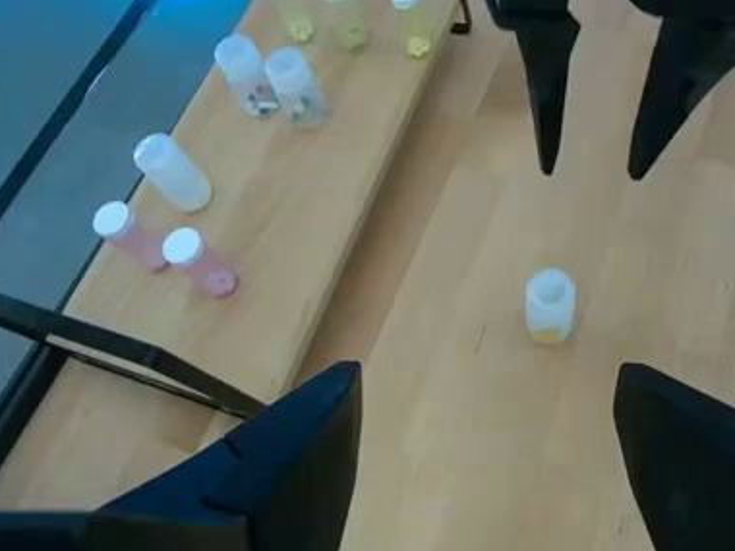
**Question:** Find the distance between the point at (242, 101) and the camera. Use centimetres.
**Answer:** 53.5 cm.

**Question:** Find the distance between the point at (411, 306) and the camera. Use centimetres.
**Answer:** 48.4 cm.

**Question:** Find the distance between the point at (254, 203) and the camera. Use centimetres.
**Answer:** 50.7 cm.

